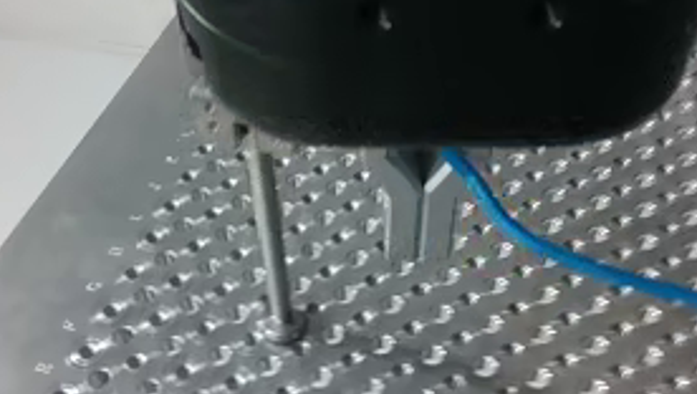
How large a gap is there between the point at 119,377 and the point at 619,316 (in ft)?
0.649

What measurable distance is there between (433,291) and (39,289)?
16.4 cm

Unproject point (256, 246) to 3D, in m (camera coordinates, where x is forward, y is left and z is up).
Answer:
(0.339, 0.041, -0.022)

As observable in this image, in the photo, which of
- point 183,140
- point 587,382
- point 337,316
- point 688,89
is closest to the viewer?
point 587,382

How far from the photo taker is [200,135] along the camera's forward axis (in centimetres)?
39.2

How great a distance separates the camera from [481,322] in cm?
31.0

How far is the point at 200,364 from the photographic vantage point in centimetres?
29.7

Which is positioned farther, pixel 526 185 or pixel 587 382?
pixel 526 185

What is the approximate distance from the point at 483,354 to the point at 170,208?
15.8cm

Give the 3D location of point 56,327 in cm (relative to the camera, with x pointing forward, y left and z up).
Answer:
(31.0, 11.7, -5.2)

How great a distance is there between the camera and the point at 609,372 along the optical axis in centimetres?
29.2

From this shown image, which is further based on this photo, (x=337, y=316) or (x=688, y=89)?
(x=688, y=89)

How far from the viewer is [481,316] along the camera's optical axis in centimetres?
31.1

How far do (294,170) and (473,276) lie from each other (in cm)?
10.4

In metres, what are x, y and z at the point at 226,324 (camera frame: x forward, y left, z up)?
(0.310, 0.049, -0.051)

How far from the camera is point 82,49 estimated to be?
1630mm

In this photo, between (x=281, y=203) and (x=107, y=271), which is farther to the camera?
(x=281, y=203)

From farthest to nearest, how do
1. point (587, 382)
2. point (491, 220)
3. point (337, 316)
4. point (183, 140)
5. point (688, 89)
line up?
point (688, 89)
point (183, 140)
point (491, 220)
point (337, 316)
point (587, 382)

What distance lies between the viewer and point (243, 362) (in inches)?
11.70

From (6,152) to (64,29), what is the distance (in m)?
0.333

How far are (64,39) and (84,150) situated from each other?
136.8 centimetres

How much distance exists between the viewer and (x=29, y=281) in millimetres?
326

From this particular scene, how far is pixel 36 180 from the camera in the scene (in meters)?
1.358
